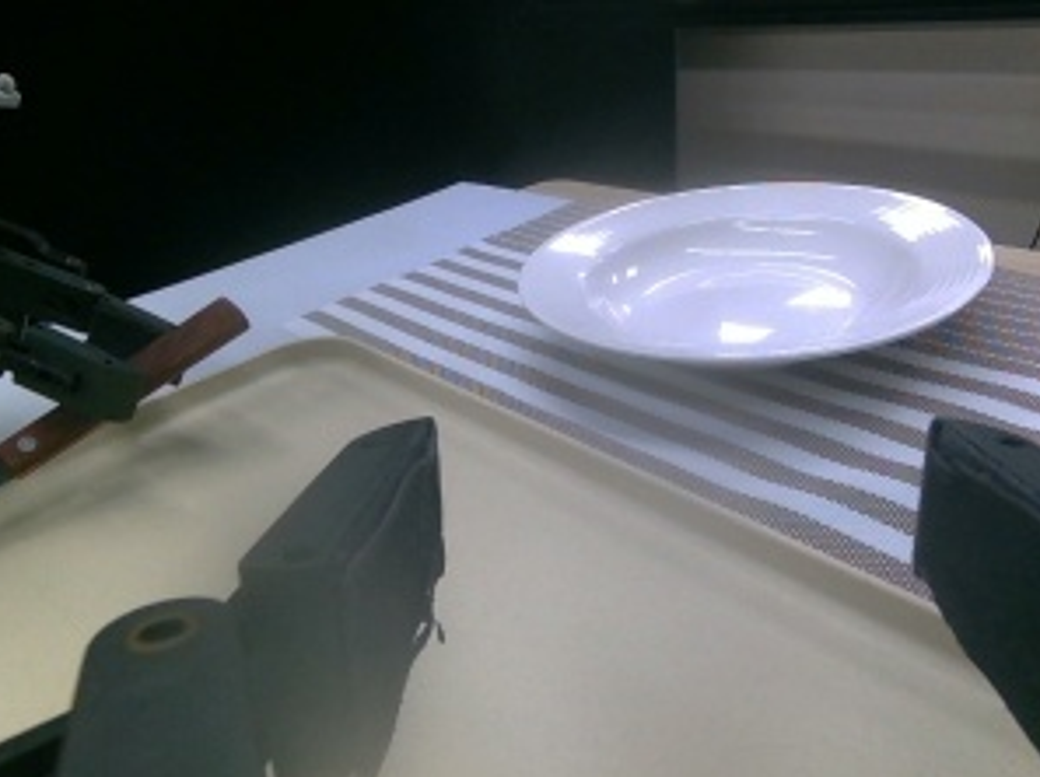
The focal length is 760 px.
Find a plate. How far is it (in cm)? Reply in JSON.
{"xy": [758, 271], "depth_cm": 39.8}
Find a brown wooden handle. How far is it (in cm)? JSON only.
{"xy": [218, 323], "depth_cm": 30.1}
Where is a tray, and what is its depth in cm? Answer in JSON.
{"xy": [681, 684], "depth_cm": 19.2}
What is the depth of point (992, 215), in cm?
136.6
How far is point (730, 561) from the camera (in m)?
0.225
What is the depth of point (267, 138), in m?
0.870
